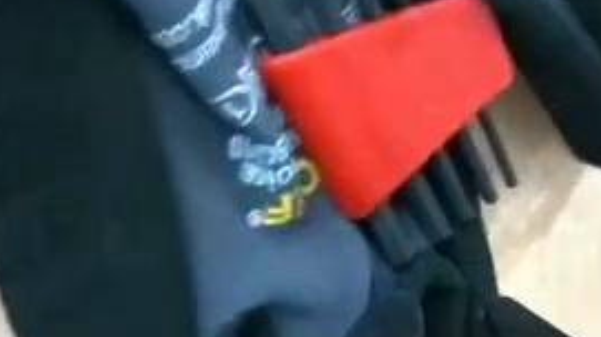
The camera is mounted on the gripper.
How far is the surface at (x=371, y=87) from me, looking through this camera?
Close to 11 centimetres.
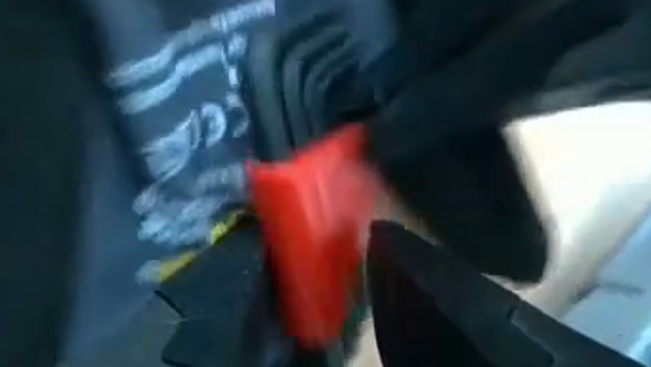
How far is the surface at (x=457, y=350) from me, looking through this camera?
Close to 7 centimetres.
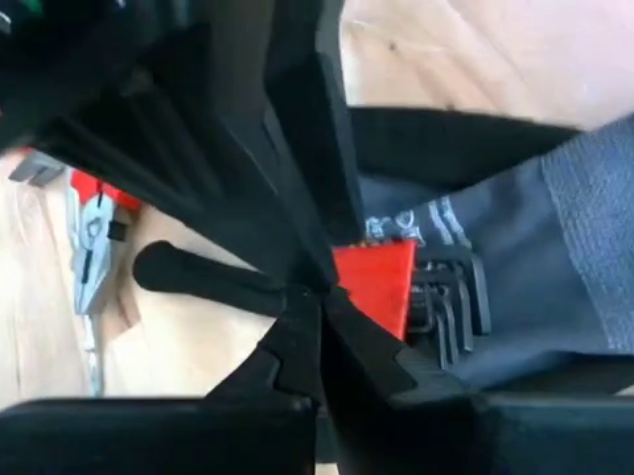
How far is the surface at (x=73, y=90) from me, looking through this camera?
Close to 6 centimetres.
